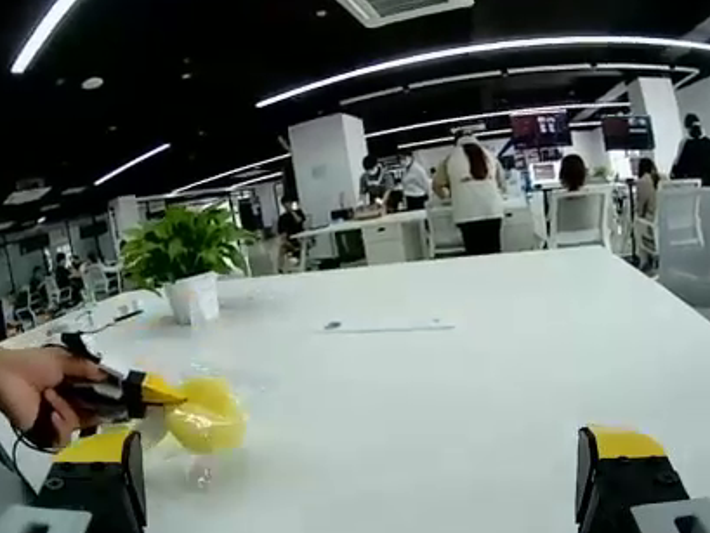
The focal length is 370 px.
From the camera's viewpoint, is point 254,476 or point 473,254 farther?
point 473,254

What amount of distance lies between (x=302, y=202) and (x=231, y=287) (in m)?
4.464

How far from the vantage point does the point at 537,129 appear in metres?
2.816

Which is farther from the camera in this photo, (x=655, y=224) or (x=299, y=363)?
(x=655, y=224)

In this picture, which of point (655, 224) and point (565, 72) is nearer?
point (655, 224)

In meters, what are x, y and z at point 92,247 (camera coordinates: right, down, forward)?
(-4.589, -0.360, 5.210)

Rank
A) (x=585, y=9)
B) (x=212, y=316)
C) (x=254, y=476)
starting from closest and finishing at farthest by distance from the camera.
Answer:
1. (x=254, y=476)
2. (x=212, y=316)
3. (x=585, y=9)

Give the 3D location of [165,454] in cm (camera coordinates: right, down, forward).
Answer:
(-22.8, 22.4, 35.5)

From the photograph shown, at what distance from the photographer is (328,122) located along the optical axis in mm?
5366

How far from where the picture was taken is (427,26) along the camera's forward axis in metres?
2.969

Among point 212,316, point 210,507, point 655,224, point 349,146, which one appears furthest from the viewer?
point 349,146

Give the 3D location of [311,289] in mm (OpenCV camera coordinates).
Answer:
(-130, 67, 1093)

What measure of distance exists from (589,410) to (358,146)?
5.713 metres

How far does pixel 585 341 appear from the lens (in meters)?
0.444

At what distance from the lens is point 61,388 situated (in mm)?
267

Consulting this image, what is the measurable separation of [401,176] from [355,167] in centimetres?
134.7

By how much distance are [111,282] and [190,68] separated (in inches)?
152.31

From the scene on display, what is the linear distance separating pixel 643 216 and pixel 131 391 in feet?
10.649

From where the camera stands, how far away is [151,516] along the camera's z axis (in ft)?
0.817

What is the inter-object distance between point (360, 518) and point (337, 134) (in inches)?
220.21

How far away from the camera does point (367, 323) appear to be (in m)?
0.714

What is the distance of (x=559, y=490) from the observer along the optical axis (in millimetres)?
218

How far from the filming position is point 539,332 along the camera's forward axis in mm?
511
